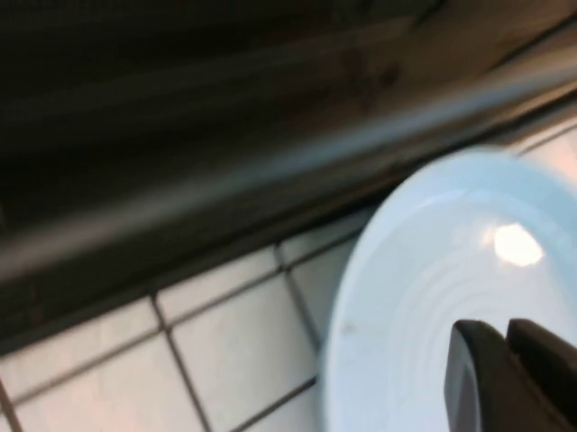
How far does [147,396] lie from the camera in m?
0.216

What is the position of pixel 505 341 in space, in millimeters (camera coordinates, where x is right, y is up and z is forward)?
(40, -22, 103)

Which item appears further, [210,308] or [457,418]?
[210,308]

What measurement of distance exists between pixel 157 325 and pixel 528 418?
6.84 inches

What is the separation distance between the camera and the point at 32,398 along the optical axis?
0.643 ft

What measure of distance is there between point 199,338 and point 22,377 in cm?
6.8

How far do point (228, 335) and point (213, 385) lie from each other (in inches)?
0.87

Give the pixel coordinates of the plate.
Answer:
(424, 270)

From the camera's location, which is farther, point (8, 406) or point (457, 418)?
point (8, 406)

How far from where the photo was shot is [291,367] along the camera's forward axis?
25.1 centimetres

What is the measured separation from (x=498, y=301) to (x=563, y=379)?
0.788 ft

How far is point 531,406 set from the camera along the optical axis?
0.261 feet

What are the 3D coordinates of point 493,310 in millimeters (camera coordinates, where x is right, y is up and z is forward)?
(117, -51, 318)

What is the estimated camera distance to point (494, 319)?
1.038 ft

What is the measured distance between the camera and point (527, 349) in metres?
0.105

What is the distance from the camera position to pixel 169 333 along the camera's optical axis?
0.750 feet

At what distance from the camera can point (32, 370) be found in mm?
199

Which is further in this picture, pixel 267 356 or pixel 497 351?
pixel 267 356
